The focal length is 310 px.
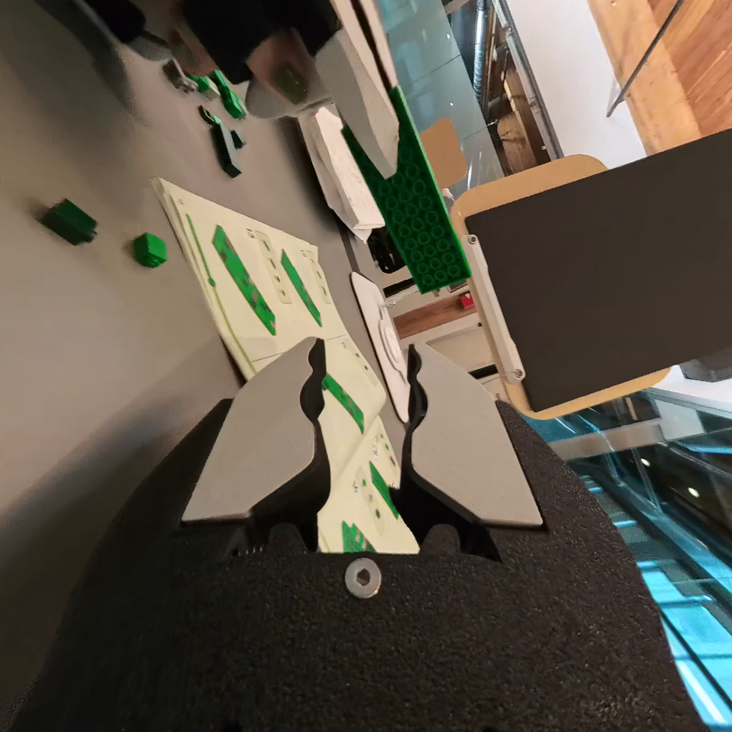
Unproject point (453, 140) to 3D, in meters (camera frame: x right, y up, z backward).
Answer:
(0.476, 1.228, -1.670)

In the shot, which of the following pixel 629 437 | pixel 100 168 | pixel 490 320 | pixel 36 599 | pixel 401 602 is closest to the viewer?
pixel 401 602

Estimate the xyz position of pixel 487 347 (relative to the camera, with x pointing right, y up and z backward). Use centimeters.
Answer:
(144.8, 21.7, -367.5)

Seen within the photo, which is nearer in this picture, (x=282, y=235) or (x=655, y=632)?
(x=655, y=632)

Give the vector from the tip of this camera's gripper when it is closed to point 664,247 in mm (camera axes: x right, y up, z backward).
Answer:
(411, 154, -279)

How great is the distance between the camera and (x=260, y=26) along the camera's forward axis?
0.355 feet

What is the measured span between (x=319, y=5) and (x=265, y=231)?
0.487ft

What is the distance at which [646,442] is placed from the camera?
3.20 metres

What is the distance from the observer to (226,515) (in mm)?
62

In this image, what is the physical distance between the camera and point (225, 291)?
169 mm

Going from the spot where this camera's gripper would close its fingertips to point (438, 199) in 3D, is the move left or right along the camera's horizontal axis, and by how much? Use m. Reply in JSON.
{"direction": "right", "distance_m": 0.036}

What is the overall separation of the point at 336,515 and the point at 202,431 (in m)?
0.14

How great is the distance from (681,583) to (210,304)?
6.57m

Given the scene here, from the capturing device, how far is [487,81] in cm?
387.4

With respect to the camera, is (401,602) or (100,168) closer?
(401,602)

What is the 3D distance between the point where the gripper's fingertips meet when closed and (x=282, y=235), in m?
0.17

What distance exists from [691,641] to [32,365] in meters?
6.30

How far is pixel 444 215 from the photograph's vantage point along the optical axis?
0.16 meters

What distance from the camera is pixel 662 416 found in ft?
10.27

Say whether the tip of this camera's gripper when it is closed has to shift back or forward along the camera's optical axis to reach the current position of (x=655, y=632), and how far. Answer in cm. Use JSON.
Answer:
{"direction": "back", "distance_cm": 9.6}

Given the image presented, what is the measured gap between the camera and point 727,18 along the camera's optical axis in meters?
2.37

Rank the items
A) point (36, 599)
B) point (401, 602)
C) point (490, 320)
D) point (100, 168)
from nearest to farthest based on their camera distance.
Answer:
point (401, 602), point (36, 599), point (100, 168), point (490, 320)

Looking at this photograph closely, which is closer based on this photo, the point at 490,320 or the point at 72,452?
the point at 72,452

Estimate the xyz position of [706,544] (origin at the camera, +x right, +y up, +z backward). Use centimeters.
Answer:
(407.9, -214.1, -368.1)

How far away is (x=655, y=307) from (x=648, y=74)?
440.8 centimetres

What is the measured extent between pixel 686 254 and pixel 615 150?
399.0cm

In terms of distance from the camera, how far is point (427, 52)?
3794 mm
